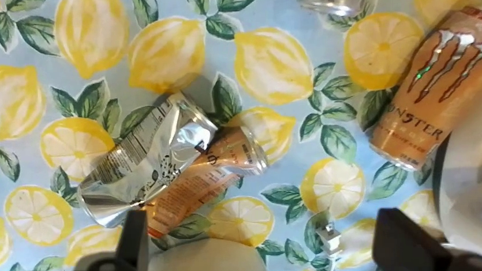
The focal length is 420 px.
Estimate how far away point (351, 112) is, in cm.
44.3
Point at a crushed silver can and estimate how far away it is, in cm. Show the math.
Location: (134, 173)
Opposite edges: (89, 215), (200, 109)
Apparent size = √((200 - 89)² + (215 - 109)²) = 153 px
Real size ≈ 14.5 cm
Depth = focal length × real size / apparent size = 420 × 14.5 / 153 = 39.8 cm
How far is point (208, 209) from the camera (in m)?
0.490
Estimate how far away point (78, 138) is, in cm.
44.8
